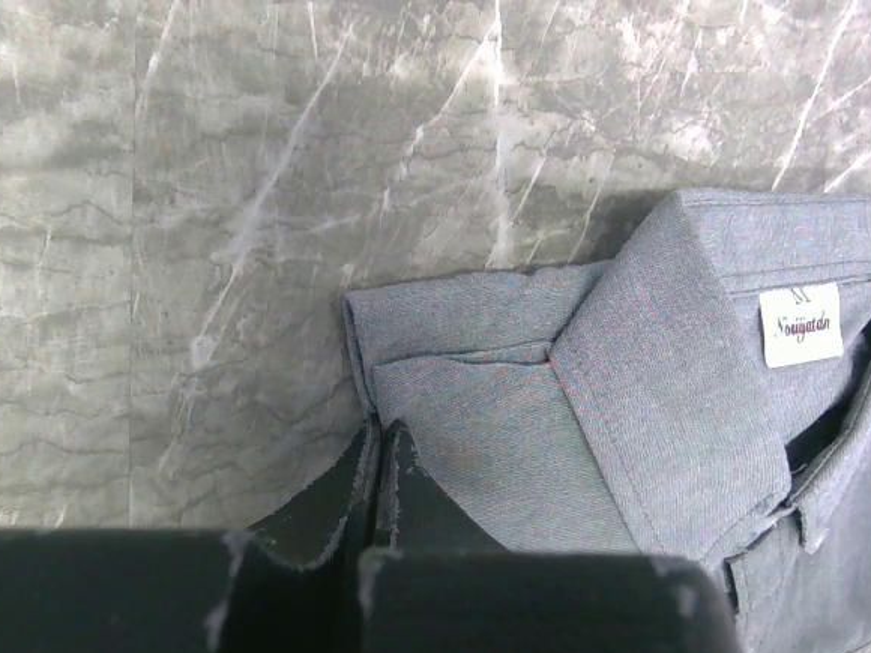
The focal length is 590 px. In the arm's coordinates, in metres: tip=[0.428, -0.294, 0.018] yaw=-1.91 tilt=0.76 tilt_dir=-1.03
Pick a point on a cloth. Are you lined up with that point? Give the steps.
Cloth: pixel (596, 406)
Where the gripper would land if it went straight down: (376, 426)
Gap right in the picture ≈ 0.055 m
Gap up in the picture ≈ 0.003 m
Picture right, in the arm's axes = (cos(yaw), sin(yaw)) = (cos(-1.91), sin(-1.91)) = (-0.333, -0.943)
Picture up, in the arm's axes = (-sin(yaw), cos(yaw)) = (0.943, -0.333)
Move = gap right × picture right + gap up × picture up = 0.055 × (-0.333, -0.943) + 0.003 × (0.943, -0.333) = (-0.015, -0.053) m
Target = tip + move = (0.428, -0.294) + (-0.015, -0.053) = (0.413, -0.347) m
Length of the move = √((-0.015)² + (-0.053)²) = 0.055 m
Lined up (within 0.02 m)? 0.055 ≥ 0.02, so no
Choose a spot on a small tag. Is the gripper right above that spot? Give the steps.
Small tag: pixel (799, 315)
Where the gripper would land if it went straight down: (376, 426)
Gap right in the picture ≈ 0.141 m
Gap up in the picture ≈ 0.019 m
Picture right, in the arm's axes = (cos(yaw), sin(yaw)) = (cos(-1.91), sin(-1.91)) = (-0.333, -0.943)
Picture up, in the arm's axes = (-sin(yaw), cos(yaw)) = (0.943, -0.333)
Move = gap right × picture right + gap up × picture up = 0.141 × (-0.333, -0.943) + 0.019 × (0.943, -0.333) = (-0.029, -0.139) m
Target = tip + move = (0.428, -0.294) + (-0.029, -0.139) = (0.399, -0.433) m
Length of the move = √((-0.029)² + (-0.139)²) = 0.142 m
Lined up (within 0.02 m)? 0.142 ≥ 0.02, so no
